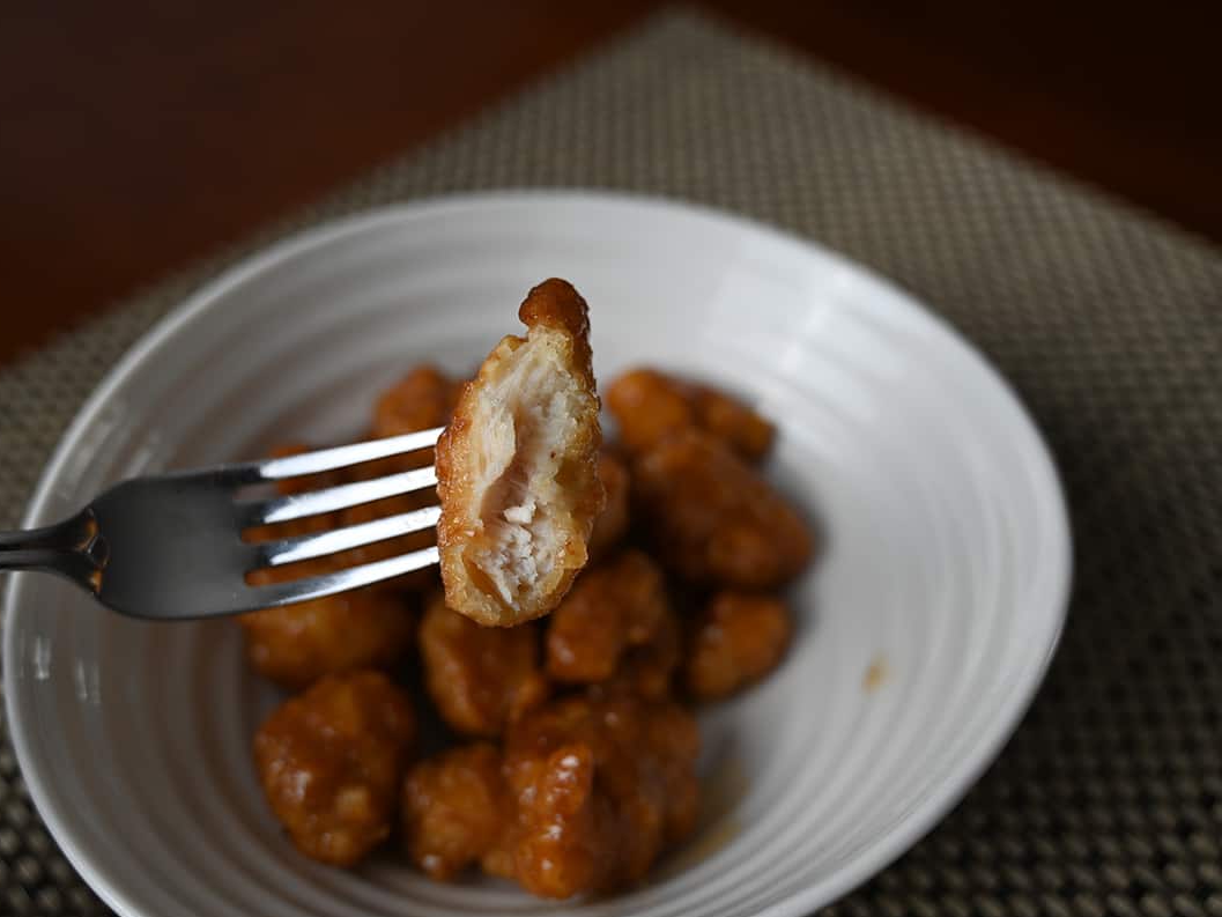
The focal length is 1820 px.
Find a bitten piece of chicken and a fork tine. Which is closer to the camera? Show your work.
Bitten piece of chicken: pixel (523, 467), depth ≈ 23.7 cm
Fork tine: pixel (340, 581), depth ≈ 26.5 cm
Depths: 23.7 < 26.5
Closer to the camera: bitten piece of chicken
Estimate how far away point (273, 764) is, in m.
0.276
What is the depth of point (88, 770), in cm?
25.9
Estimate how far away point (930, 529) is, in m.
0.301
